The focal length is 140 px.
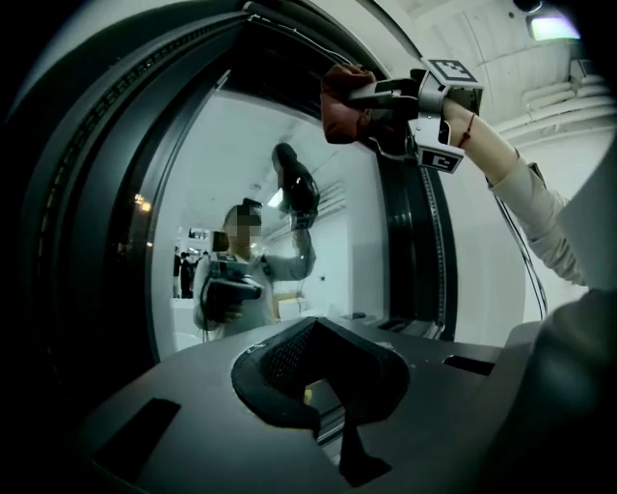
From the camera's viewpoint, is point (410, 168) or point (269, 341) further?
point (410, 168)

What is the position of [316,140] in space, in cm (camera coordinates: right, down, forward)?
(6.0, -137.0, 165.4)

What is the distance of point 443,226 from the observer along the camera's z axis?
376mm

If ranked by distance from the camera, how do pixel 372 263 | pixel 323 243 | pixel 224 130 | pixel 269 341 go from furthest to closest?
pixel 323 243 > pixel 224 130 > pixel 372 263 > pixel 269 341

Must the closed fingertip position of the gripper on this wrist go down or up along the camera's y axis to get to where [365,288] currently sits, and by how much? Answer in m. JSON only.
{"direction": "down", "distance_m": 0.137}

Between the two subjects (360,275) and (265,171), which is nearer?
(360,275)

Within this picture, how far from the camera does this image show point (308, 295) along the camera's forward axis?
349.3 centimetres

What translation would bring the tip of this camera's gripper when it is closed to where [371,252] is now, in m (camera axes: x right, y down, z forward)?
(0.250, -0.025, 0.496)

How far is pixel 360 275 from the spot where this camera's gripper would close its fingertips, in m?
0.604

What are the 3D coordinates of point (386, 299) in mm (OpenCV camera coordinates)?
(283, 206, 505)

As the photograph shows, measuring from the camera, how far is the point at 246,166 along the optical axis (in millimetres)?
2072

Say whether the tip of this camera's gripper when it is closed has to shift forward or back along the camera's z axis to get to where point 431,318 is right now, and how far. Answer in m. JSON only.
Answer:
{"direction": "forward", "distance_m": 0.237}

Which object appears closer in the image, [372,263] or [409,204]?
[409,204]

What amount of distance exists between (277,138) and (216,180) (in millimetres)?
1535

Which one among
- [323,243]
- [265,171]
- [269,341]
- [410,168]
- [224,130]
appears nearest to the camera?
[269,341]

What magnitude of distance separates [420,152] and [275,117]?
187.7cm

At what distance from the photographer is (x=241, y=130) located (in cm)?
143.5

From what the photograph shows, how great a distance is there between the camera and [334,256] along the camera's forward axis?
2807mm

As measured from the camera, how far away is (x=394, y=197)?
19.91 inches

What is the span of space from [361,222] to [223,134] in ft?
6.761

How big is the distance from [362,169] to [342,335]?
30.75 inches

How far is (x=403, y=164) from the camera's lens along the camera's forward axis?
0.465 m

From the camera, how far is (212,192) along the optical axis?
267.3 cm

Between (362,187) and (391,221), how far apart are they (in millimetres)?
259

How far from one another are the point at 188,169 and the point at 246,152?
1.193 m

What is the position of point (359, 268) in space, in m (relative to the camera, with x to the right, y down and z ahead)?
(0.225, 0.110, 0.676)

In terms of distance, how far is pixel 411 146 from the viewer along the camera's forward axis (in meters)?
0.149
